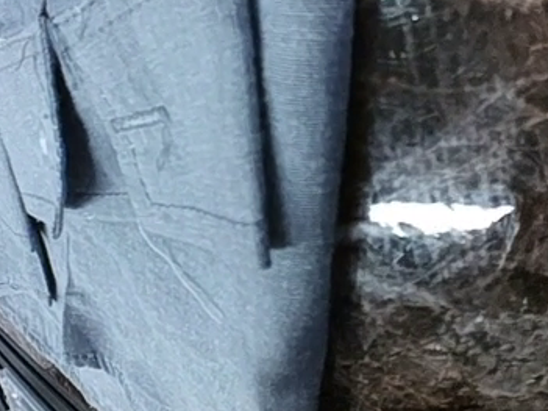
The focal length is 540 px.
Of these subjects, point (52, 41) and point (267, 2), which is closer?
point (267, 2)

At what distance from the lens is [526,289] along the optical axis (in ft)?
0.208

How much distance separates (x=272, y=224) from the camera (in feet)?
0.264

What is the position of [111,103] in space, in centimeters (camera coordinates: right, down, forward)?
(-3.2, -2.0, 10.0)

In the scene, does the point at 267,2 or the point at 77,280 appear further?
the point at 77,280

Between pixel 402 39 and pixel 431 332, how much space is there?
0.141ft

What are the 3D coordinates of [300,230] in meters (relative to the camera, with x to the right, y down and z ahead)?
(0.004, 0.004, 0.079)

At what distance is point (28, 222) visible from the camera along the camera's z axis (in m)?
0.170

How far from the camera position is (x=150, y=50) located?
0.086 meters

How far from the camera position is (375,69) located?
2.70 inches

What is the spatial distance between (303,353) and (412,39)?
5.5cm

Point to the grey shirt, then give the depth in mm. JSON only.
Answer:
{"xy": [139, 80], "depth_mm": 92}

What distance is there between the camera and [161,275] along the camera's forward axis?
0.381 ft

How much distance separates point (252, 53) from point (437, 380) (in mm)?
57

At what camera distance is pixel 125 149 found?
10.5 centimetres

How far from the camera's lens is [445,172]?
67 mm

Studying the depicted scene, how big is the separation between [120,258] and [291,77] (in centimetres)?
7.8

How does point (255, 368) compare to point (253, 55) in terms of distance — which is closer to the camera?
point (253, 55)
